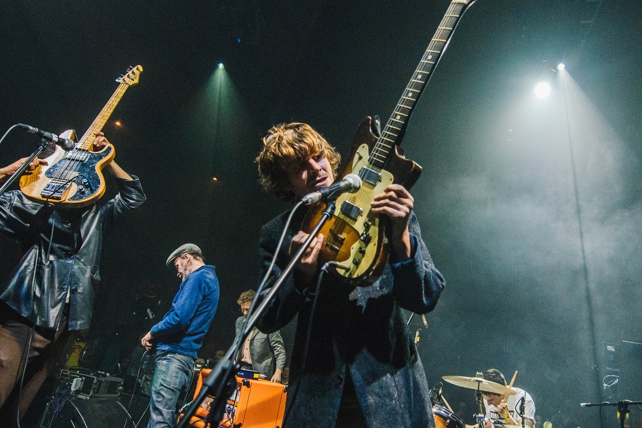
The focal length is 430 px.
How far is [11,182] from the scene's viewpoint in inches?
77.8

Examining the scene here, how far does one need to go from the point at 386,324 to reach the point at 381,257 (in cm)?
28

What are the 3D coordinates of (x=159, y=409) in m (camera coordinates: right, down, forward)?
(-1.58, 1.90, 4.07)

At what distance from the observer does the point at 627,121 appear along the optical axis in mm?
10299

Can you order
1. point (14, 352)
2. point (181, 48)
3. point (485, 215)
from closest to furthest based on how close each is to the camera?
point (14, 352) < point (181, 48) < point (485, 215)

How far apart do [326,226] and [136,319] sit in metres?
9.05

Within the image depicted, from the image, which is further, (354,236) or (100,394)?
(100,394)

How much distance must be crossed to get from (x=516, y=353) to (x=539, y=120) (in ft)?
19.1

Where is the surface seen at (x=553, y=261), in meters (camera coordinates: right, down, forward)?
(5.72, 1.17, 11.60)

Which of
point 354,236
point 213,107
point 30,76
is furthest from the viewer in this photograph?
point 213,107

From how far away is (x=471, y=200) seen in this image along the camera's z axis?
11842 millimetres

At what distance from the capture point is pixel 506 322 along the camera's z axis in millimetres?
11873

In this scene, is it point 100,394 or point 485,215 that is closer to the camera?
point 100,394

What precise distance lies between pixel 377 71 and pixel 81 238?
8.91 meters

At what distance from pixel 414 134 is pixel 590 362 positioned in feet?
22.2

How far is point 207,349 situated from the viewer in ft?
35.3

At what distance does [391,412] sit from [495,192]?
1117 centimetres

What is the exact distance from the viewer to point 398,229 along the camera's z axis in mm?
1443

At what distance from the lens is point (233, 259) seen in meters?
11.6

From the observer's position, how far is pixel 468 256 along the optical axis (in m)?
12.1

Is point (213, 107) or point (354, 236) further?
point (213, 107)

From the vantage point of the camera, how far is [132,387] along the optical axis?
7.32 m

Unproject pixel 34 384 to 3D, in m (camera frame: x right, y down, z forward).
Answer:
(-1.62, 0.97, 2.27)
